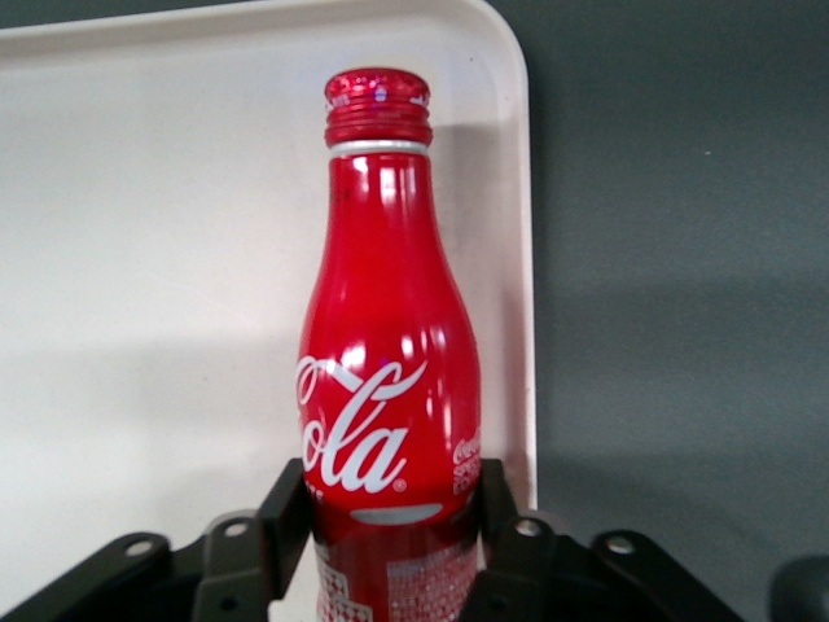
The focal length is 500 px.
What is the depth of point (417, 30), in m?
0.171
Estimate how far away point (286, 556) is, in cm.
12.0
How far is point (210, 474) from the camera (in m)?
0.192
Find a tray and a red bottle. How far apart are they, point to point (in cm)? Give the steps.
Tray: at (165, 156), depth ≈ 18.5 cm
Red bottle: at (386, 368), depth ≈ 11.5 cm
Difference across the image ≈ 11.3 cm
Depth difference = 18.5 - 11.5 = 7.0 cm
Total distance = sqrt(difference across the image^2 + depth difference^2) = sqrt(11.3^2 + 7.0^2) = 13.3 cm
